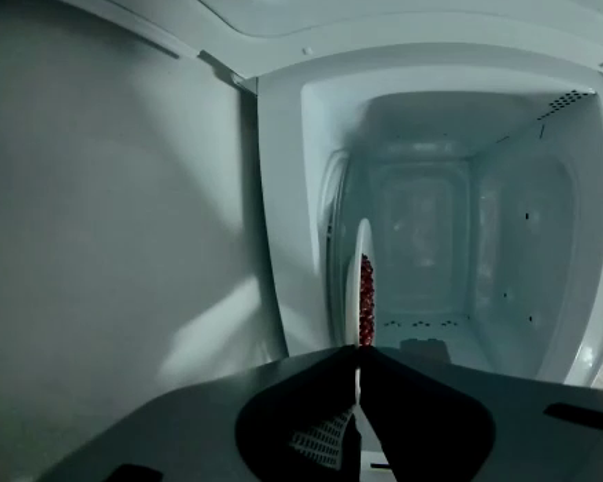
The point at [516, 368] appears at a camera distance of 12.4 centimeters.
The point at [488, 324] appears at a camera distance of 20.4 centimeters.
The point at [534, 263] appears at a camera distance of 12.3 centimeters.
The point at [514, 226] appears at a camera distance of 15.9 centimeters.
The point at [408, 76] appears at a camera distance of 8.7 centimeters.
